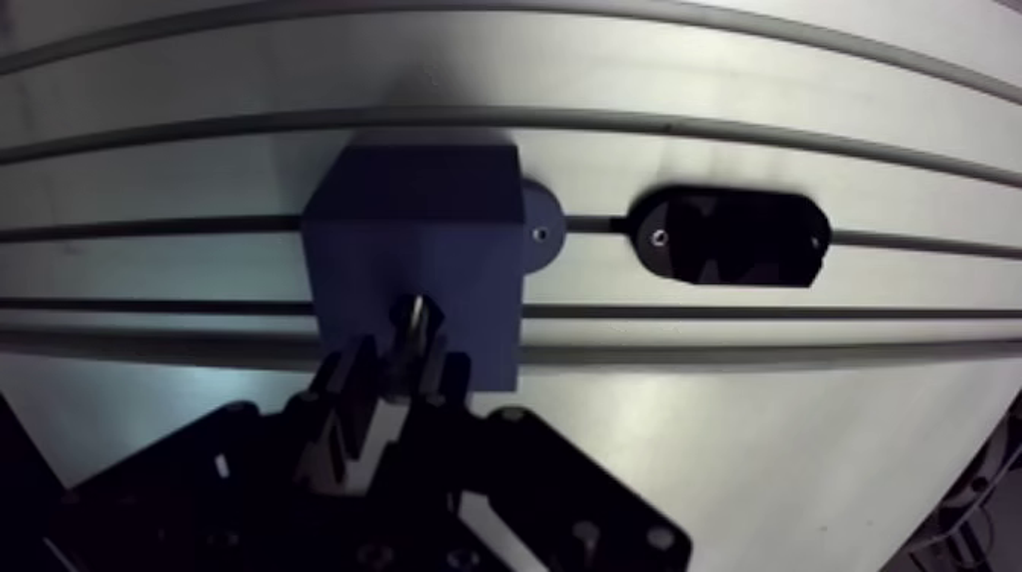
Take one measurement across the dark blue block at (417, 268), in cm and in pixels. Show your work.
True size ≈ 7.3 cm
Edge pixels: (307, 268), (522, 268)
Size in the image = 522 - 307 = 215 px
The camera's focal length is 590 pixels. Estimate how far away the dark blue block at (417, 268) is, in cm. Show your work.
Distance = focal length · true size / size in the image = 590 · 7.3 / 215 = 20.0 cm
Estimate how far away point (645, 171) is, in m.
0.248
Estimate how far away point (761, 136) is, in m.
0.242
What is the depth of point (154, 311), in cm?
28.9
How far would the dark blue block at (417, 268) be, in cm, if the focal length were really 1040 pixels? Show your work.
Distance = focal length · true size / size in the image = 1040 · 7.3 / 215 = 35.3 cm
